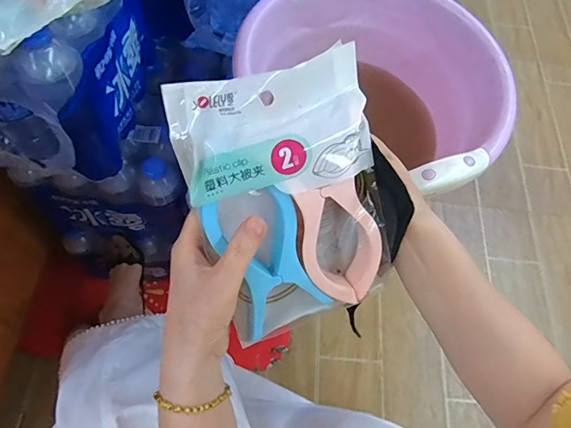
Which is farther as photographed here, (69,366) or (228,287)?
(69,366)

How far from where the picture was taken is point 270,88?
0.841 ft

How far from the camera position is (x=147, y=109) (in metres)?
0.669

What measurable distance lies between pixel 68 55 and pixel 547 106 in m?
1.436

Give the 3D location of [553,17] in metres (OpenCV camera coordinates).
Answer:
(0.992, -0.728, 1.546)

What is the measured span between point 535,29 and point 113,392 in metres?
1.759

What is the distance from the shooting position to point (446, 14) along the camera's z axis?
57.7 cm

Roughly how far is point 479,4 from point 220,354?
172.7 centimetres

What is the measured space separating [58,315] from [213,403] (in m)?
0.811

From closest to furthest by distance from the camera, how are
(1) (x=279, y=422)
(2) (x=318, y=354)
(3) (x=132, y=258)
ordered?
(1) (x=279, y=422) → (3) (x=132, y=258) → (2) (x=318, y=354)

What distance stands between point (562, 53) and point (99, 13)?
160.0 cm

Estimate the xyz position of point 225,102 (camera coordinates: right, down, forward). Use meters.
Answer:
(-0.038, -0.070, 0.264)

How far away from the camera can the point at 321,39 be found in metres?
0.621

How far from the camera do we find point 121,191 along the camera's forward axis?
2.072 feet

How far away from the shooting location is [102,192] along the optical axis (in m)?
0.628

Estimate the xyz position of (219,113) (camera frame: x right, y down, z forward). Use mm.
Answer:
(-42, -65, 267)

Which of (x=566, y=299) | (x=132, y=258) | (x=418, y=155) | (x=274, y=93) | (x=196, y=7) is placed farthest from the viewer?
(x=566, y=299)

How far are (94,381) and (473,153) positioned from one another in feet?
1.574

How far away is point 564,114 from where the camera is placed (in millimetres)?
1356

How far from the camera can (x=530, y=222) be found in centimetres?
120.3

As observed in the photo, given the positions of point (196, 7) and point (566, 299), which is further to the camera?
point (566, 299)

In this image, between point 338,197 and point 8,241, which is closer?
point 338,197

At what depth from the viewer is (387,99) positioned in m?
0.661
